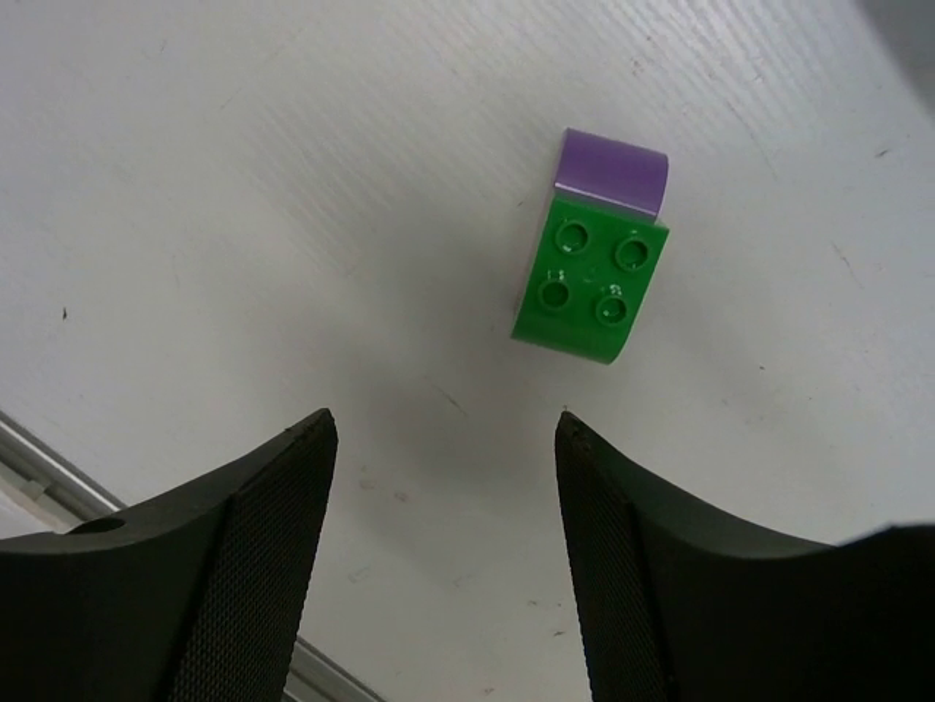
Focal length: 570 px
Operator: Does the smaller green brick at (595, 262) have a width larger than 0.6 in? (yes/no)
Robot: Yes
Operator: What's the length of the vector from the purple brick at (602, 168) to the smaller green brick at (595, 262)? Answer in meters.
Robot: 0.031 m
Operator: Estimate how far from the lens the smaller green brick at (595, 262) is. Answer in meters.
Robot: 0.152 m
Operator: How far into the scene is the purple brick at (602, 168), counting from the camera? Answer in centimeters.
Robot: 16.3 cm
